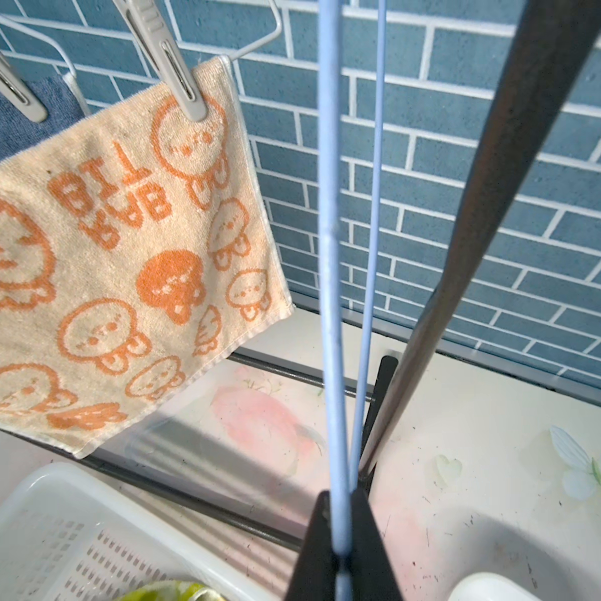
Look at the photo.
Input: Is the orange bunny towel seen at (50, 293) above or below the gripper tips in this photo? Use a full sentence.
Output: The orange bunny towel seen at (50, 293) appears above the gripper tips in the photo.
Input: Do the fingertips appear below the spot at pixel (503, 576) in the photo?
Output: No.
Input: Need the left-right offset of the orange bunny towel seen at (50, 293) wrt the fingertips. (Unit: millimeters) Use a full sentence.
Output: The left-right offset of the orange bunny towel seen at (50, 293) with respect to the end effector is 173 mm to the left.
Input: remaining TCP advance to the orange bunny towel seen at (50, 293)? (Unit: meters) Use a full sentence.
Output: In the gripper's forward direction, the gap from the tips to the orange bunny towel seen at (50, 293) measures 0.122 m.
